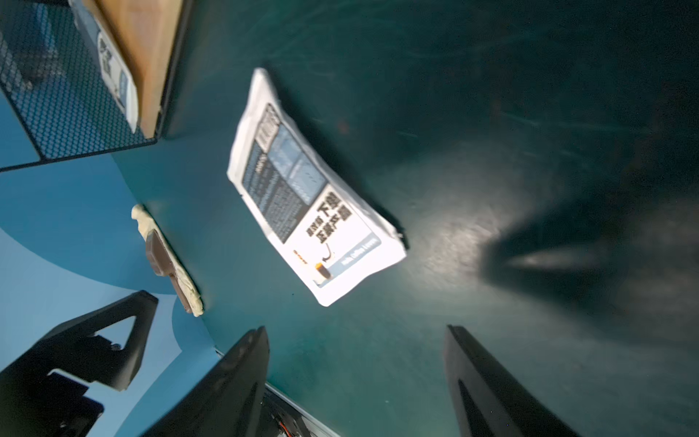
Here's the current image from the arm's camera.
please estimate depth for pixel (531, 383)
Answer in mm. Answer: 111 mm
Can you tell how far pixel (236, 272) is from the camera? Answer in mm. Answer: 299 mm
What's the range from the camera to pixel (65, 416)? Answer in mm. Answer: 167 mm
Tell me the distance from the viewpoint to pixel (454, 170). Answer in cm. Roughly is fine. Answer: 10 cm
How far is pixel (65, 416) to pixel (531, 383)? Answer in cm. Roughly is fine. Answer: 29 cm
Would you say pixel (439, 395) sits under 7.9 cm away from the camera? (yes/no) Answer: No
